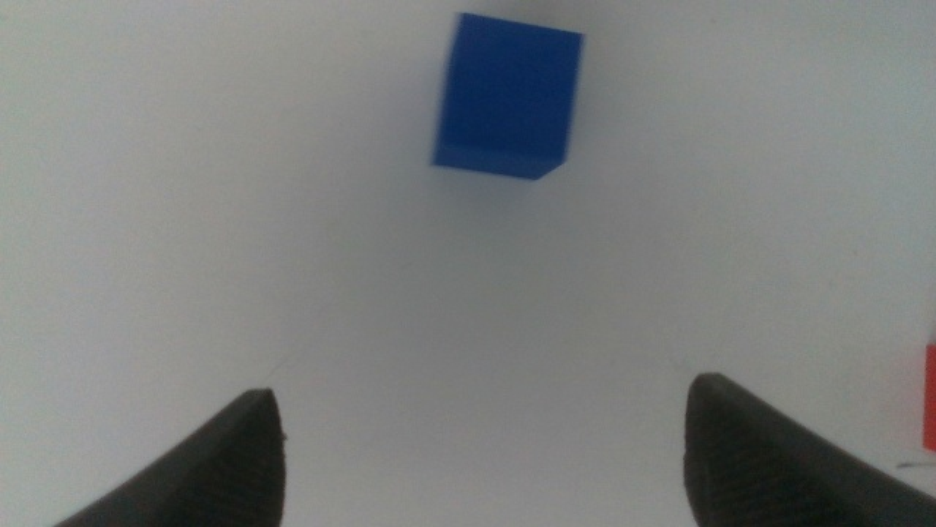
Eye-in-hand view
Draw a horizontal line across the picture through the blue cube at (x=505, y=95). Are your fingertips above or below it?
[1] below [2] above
[1]

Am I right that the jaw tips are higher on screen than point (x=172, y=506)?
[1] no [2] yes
[2]

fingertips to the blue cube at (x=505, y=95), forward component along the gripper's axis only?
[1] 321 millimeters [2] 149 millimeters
[2]

